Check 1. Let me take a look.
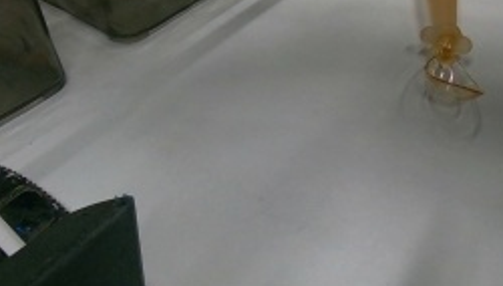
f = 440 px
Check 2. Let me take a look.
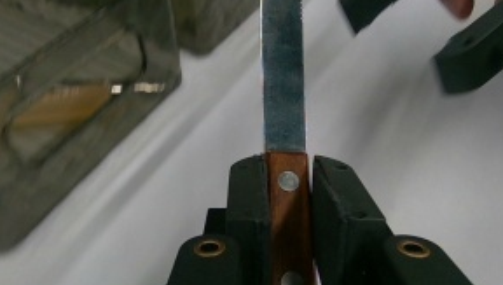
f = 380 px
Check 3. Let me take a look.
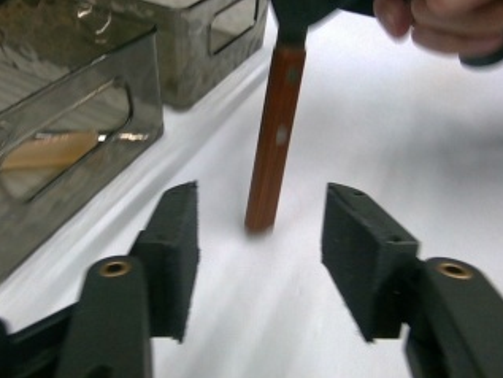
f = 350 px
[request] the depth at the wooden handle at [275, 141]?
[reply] about 15.7 cm
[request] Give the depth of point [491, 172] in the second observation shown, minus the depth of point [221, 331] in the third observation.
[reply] 5.8 cm
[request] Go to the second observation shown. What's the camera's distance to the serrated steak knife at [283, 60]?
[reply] about 10.4 cm
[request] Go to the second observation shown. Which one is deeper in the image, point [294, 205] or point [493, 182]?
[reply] point [493, 182]
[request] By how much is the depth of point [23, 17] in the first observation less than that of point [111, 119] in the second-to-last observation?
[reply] 3.8 cm
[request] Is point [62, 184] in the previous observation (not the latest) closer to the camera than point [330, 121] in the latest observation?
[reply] yes
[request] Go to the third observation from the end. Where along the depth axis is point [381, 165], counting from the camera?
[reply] about 17.0 cm
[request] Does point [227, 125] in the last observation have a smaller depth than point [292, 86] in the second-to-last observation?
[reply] no
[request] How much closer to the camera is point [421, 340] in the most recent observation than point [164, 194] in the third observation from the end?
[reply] 9.2 cm
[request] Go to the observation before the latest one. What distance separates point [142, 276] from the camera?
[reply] about 17.3 cm
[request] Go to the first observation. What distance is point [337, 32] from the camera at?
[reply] about 23.0 cm
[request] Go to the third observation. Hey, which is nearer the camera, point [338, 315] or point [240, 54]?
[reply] point [338, 315]
